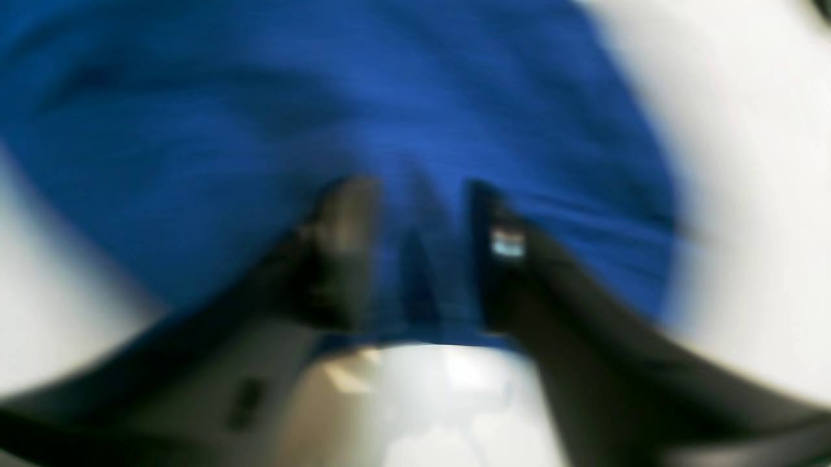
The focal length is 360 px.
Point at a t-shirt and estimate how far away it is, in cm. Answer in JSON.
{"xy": [324, 117], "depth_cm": 14.8}
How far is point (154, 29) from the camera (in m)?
0.14
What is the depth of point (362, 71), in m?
0.15
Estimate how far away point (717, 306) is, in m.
0.20
